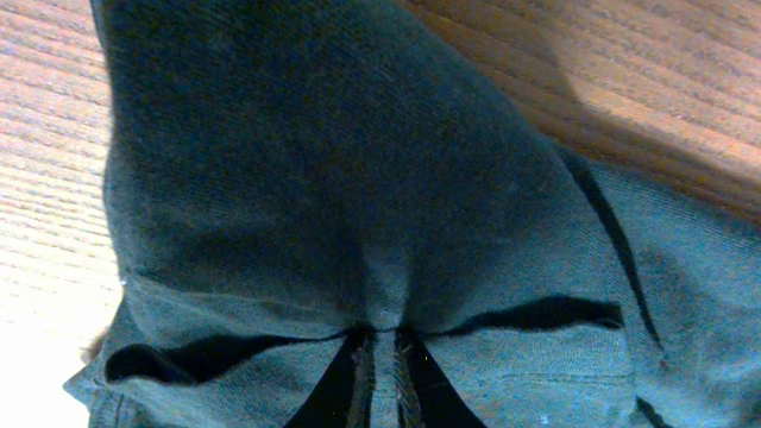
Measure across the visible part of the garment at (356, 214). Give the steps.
True size ≈ 14.2 cm
Endpoints: (107, 214), (725, 214)
Size in the image = 725 − 107 = 618 px
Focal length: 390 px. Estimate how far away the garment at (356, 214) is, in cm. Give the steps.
Distance = focal length × true size / size in the image = 390 × 14.2 / 618 = 9.0 cm
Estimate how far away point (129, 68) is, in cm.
7.0
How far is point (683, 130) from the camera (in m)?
0.087
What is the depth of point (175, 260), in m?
0.084
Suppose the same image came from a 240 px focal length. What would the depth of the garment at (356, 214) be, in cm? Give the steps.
Distance = focal length × true size / size in the image = 240 × 14.2 / 618 = 5.5 cm
